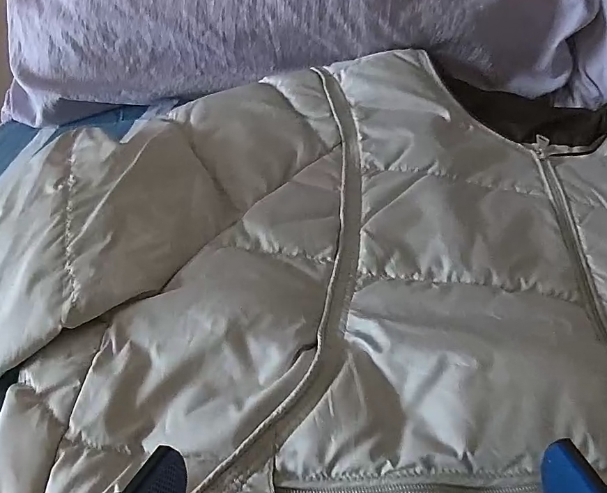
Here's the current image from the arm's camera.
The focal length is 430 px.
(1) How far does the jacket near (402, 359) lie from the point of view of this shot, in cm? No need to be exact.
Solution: The jacket near (402, 359) lies at roughly 17 cm from the camera.
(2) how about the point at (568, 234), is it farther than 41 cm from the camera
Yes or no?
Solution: No.
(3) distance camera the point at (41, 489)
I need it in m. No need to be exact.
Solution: From the viewpoint of this photo, the point at (41, 489) is 0.14 m away.
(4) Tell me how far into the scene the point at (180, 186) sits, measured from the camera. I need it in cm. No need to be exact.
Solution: The range from the camera to the point at (180, 186) is 25 cm.
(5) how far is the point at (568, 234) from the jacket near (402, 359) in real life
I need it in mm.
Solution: Measured in 3D, the distance from the jacket near (402, 359) to the point at (568, 234) is 162 mm.
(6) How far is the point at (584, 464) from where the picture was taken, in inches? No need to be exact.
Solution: The point at (584, 464) has a depth from the camera of 3 in.
